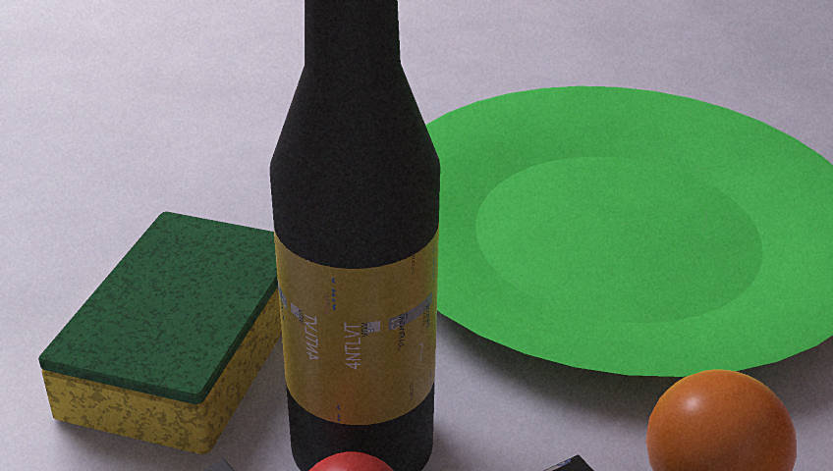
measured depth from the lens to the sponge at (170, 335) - 0.480 meters.
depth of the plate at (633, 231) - 0.600 meters.
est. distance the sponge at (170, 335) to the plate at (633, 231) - 0.253 meters.
